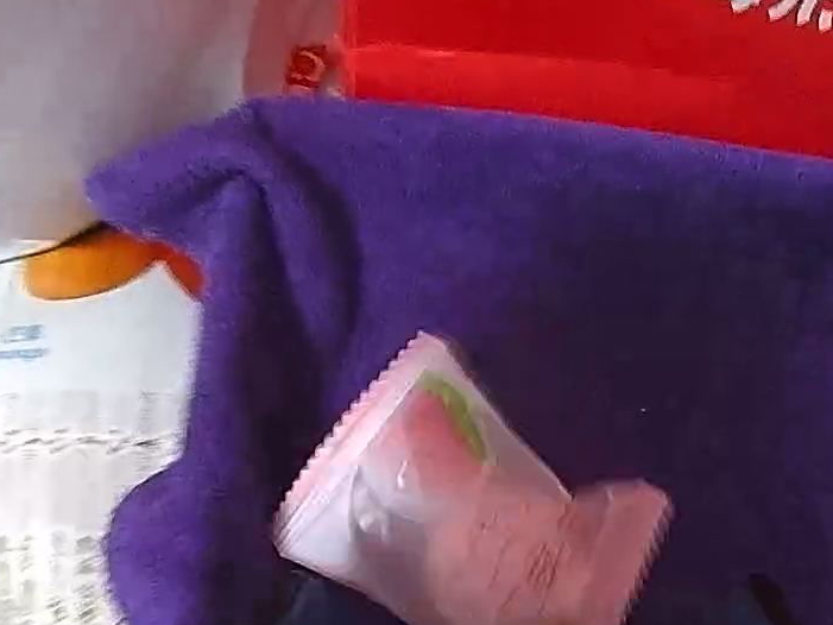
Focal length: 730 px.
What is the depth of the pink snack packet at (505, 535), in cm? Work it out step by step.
Actual size ≈ 7.3 cm
Opposite edges: (332, 429), (629, 611)
Apparent size = √((629 − 332)² + (611 − 429)²) = 348 px
Distance = focal length × actual size ÷ apparent size = 730 × 7.3 ÷ 348 = 15.3 cm
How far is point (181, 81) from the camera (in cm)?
14.9
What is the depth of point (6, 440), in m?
0.15
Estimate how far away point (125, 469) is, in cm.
15.2
